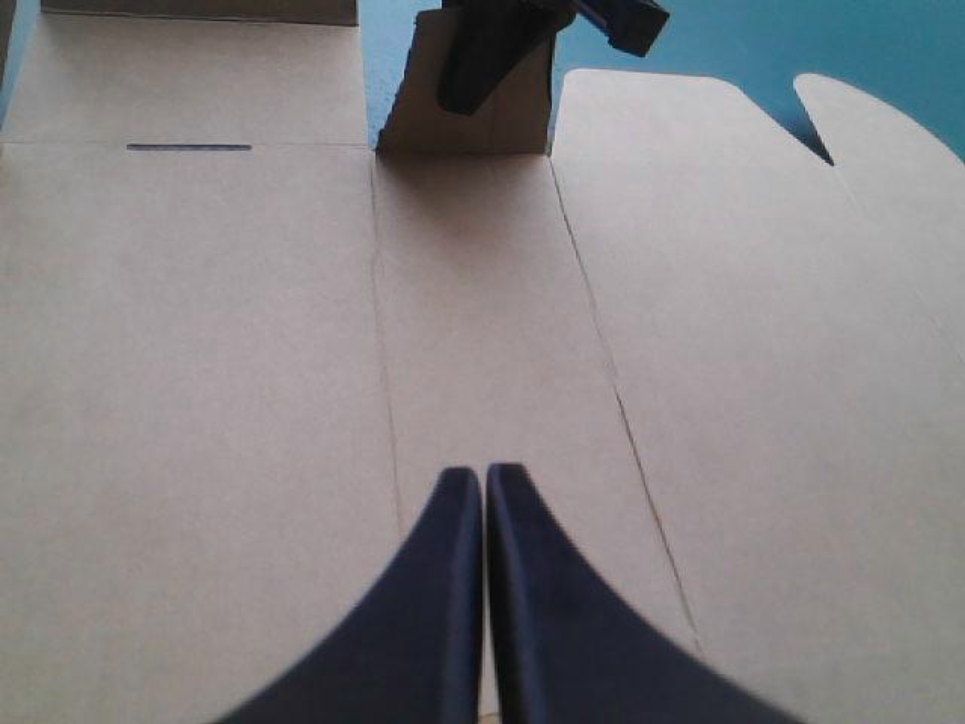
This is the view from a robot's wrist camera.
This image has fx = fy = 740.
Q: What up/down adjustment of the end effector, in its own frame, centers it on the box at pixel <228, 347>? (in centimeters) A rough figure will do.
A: Down: 6 centimeters
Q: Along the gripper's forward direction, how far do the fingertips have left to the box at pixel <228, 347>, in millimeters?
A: 212 millimeters
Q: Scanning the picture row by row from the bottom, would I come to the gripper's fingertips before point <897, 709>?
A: No
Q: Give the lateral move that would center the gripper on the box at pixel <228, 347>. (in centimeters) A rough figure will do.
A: Left: 11 centimeters
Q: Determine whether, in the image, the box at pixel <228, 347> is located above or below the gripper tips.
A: Above
